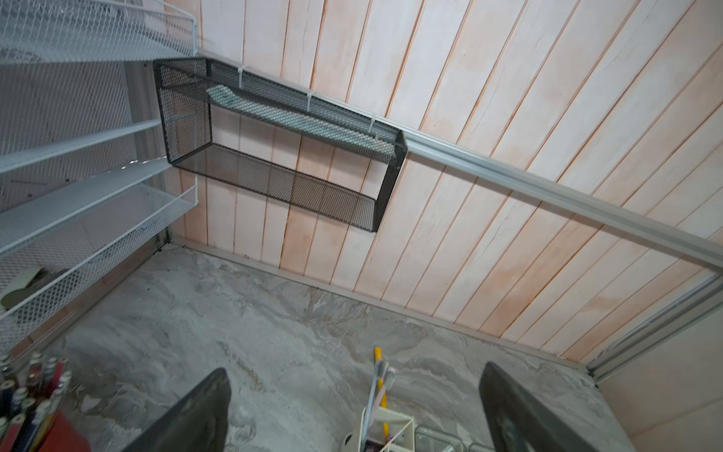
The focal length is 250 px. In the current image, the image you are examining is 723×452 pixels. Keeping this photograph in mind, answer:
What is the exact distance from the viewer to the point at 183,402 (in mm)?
75

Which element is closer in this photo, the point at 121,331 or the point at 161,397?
the point at 161,397

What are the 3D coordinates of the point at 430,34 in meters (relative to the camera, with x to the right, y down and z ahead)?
(0.115, -0.279, 0.383)

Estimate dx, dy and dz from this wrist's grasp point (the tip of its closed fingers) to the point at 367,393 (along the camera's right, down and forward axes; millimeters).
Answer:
(23, 224, 363)

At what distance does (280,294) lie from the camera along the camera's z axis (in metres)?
0.564

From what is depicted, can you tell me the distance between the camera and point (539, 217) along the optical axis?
1.666 feet

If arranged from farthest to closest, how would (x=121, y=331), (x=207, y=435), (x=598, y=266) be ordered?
(x=598, y=266) → (x=121, y=331) → (x=207, y=435)

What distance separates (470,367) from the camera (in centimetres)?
56.1

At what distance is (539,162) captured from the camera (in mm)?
455

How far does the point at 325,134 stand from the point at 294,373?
37.9 centimetres

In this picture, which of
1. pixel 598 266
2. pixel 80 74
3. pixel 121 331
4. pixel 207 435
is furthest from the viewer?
pixel 598 266

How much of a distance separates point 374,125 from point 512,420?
0.397 m

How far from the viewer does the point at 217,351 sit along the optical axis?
44.0cm

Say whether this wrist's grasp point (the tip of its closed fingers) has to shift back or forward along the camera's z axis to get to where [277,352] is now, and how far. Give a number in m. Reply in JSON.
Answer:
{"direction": "forward", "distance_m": 0.372}

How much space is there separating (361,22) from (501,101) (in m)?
0.253

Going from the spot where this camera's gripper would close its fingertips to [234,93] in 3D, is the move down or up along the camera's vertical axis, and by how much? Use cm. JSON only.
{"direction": "up", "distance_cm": 21.9}

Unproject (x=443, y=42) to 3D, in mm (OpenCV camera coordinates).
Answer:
(135, -269, 386)

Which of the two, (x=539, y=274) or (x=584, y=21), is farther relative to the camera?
(x=539, y=274)

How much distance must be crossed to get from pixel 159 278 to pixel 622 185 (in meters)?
0.896

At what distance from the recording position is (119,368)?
15.07 inches

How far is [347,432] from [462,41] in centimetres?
59.8

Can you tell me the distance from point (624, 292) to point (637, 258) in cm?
8.7

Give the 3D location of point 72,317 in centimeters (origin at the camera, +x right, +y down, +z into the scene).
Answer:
(-46.5, 13.3, 41.5)

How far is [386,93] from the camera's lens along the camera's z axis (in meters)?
0.429

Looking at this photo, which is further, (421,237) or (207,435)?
(421,237)

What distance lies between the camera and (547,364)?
2.084 ft

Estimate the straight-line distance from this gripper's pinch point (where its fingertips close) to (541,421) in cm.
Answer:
5.7
